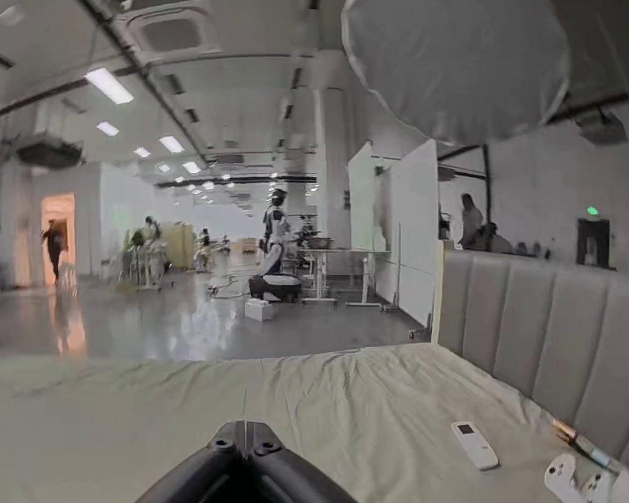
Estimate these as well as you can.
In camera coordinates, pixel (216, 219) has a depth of 6.59 meters.
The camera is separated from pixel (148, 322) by 2.98 meters.
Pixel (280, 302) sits 4.01 meters from the camera.
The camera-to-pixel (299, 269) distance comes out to 5.23 meters.
